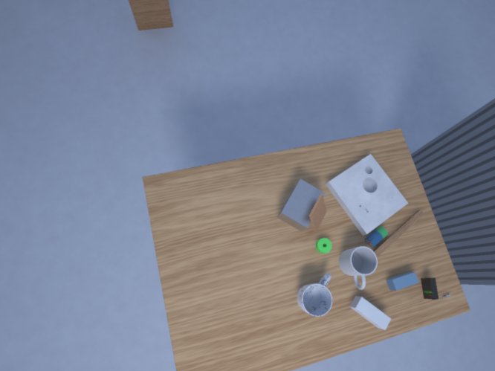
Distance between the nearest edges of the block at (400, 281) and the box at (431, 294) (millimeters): 29 millimetres
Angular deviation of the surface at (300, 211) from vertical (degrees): 90 deg
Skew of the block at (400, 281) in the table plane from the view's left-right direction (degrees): 16 deg
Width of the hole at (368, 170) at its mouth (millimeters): 25 millimetres
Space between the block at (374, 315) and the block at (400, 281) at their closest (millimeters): 73 millimetres
